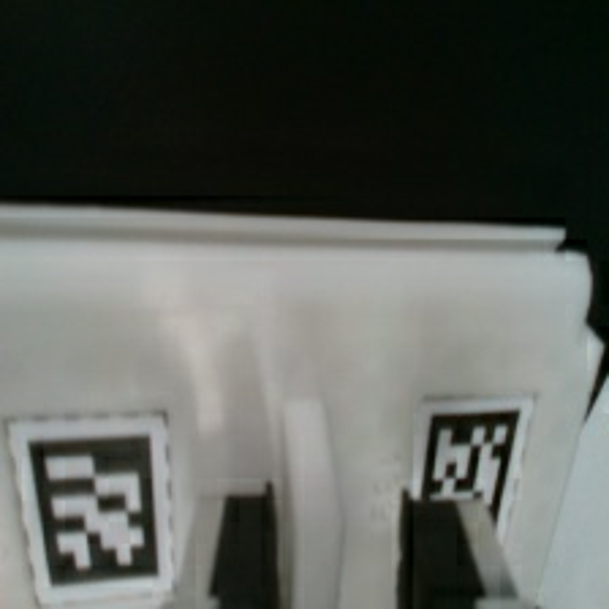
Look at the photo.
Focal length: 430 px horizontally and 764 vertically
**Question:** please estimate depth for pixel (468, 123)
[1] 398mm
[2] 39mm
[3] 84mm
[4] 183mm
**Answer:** 3

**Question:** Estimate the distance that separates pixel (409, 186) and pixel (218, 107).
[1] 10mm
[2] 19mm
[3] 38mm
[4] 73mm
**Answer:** 3

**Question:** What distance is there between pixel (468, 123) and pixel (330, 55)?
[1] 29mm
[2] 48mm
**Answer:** 1

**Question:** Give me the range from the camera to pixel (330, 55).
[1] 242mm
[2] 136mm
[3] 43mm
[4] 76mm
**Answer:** 4

